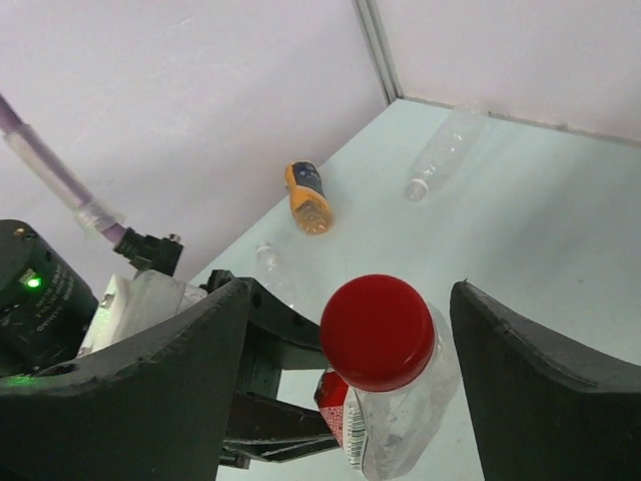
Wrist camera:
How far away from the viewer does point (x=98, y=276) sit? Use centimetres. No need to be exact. It's 73 centimetres away.
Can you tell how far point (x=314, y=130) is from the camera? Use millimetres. Approximately 873 millimetres.
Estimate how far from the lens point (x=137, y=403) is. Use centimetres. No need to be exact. I'd estimate 8 centimetres.
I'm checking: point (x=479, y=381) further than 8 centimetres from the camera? yes
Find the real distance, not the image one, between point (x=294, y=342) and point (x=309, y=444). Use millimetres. 67 millimetres or so.
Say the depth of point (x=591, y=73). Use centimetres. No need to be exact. About 59 centimetres from the camera.
